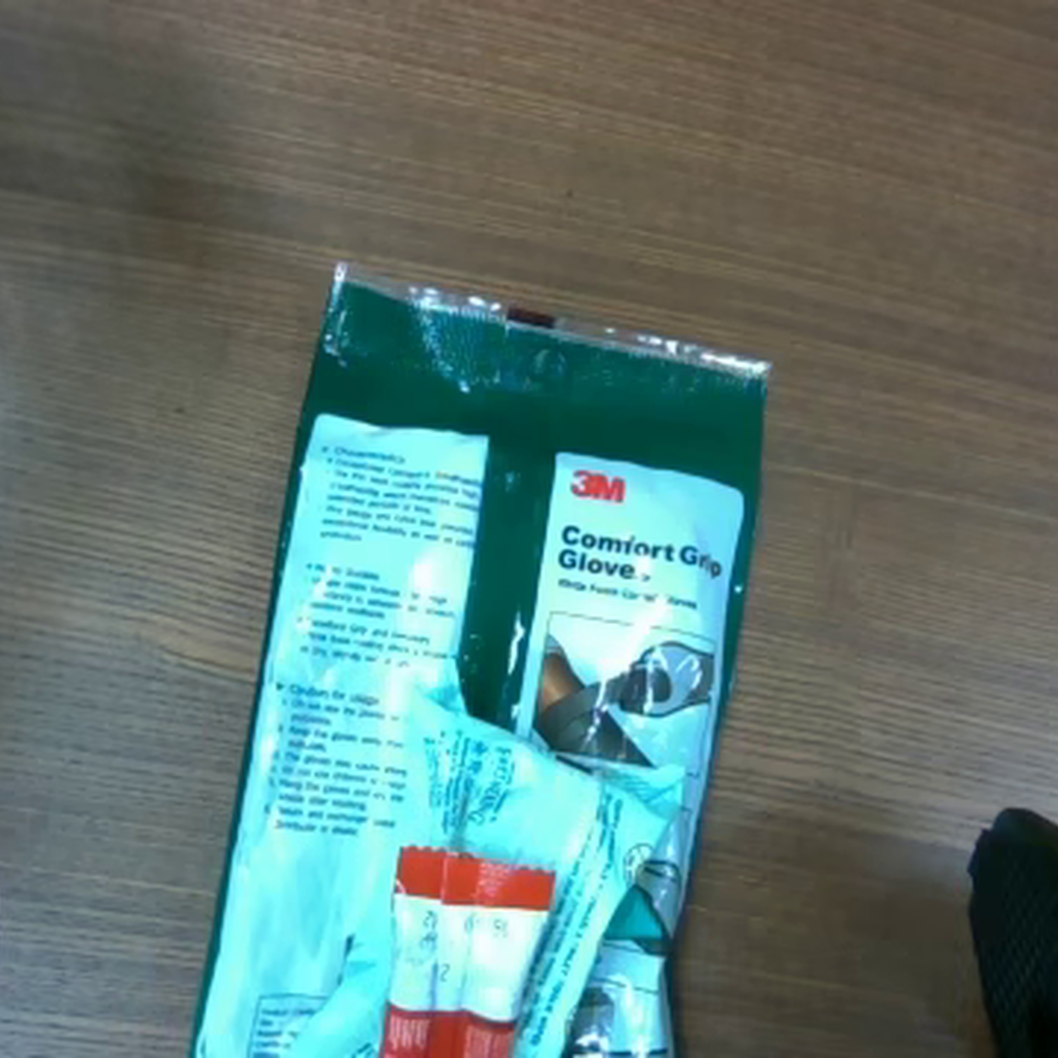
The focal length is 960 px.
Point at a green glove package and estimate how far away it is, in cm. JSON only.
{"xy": [515, 553], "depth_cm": 27.0}
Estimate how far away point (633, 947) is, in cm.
24.9
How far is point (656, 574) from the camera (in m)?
0.272
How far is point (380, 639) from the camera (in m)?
0.261
